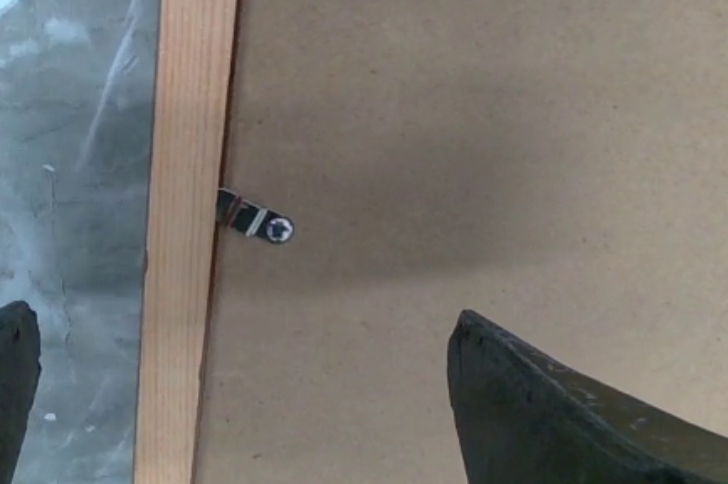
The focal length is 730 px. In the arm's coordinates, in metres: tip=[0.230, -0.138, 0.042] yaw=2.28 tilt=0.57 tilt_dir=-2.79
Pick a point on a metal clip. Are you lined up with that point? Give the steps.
Metal clip: at (266, 226)
Going straight down, the gripper lands at: (218, 258)
Gap right in the picture ≈ 0.011 m
Gap up in the picture ≈ 0.009 m
Picture right, in the arm's axes = (cos(yaw), sin(yaw)) = (cos(2.28), sin(2.28)) = (-0.651, 0.759)
Picture up, in the arm's axes = (-sin(yaw), cos(yaw)) = (-0.759, -0.651)
Move = gap right × picture right + gap up × picture up = 0.011 × (-0.651, 0.759) + 0.009 × (-0.759, -0.651) = (-0.014, 0.002) m
Goal = tip + move = (0.230, -0.138) + (-0.014, 0.002) = (0.216, -0.136) m
Length of the move = √((-0.014)² + 0.002²) = 0.014 m
Lined up (within 0.02 m)? 0.014 < 0.02, so yes
